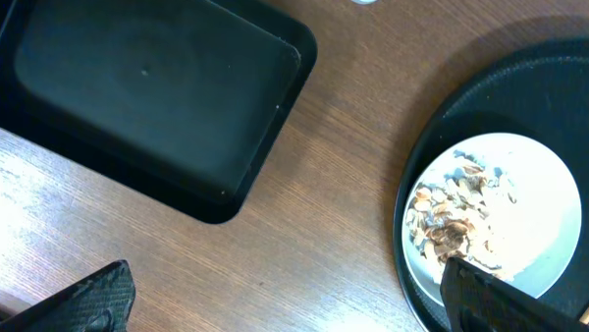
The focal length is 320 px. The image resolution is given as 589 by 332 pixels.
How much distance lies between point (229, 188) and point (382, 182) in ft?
0.51

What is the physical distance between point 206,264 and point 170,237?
4.6 cm

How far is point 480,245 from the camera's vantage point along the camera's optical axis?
329mm

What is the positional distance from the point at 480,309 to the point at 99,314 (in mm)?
94

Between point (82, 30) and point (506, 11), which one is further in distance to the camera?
point (506, 11)

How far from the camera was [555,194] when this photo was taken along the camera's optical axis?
1.081 ft

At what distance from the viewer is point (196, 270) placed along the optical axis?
0.32 meters

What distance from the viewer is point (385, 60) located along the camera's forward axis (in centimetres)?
31.4

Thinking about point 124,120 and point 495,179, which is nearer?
point 124,120

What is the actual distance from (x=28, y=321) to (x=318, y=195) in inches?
10.82

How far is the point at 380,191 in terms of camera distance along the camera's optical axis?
329mm

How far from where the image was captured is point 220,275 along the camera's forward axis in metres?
0.33

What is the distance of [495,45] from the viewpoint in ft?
1.05

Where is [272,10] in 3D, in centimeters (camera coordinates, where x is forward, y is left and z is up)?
(29.2, 2.0, 14.4)

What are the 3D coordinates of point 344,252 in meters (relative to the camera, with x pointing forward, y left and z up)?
(0.334, -0.052, -0.091)

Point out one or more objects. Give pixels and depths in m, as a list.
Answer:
- shallow black tray (152, 94): 0.300 m

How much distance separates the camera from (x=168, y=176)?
31.0cm
